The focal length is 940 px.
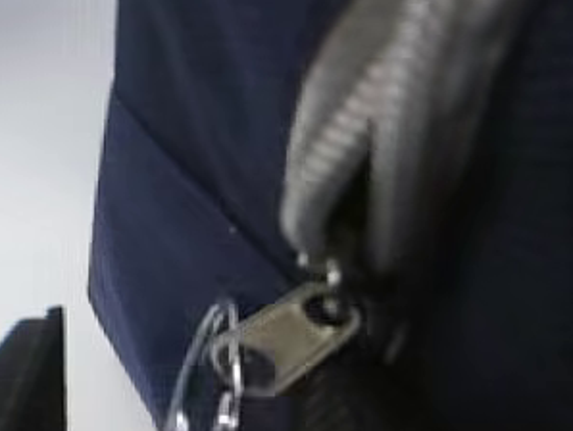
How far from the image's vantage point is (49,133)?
250mm

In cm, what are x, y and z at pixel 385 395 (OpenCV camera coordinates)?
(1.0, 1.8, 9.6)

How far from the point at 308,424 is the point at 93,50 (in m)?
0.180

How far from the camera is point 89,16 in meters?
0.273

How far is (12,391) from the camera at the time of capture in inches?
3.66

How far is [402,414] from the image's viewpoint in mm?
93

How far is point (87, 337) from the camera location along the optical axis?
226 millimetres

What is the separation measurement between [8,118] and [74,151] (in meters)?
0.021

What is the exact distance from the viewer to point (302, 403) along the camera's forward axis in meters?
0.115

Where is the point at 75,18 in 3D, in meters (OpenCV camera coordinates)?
(-0.062, -0.058, 0.271)

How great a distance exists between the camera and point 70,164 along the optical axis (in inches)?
9.71

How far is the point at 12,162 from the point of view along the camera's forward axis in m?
0.244

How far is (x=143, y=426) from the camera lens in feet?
0.716

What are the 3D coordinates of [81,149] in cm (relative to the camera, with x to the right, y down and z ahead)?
(-5.5, -1.8, 25.0)
